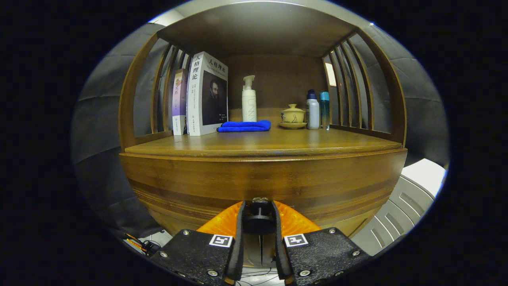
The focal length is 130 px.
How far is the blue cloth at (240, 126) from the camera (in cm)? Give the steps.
Physical span ≈ 13.8 cm
Edge pixels: (218, 127), (270, 125)
Apparent span = √((270 - 218)² + (127 - 125)²) = 52 px
Depth = focal length · physical span / apparent span = 130 · 13.8 / 52 = 34.5 cm
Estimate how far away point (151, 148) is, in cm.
15.8
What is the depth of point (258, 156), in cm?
14.1
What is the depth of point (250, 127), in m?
0.33
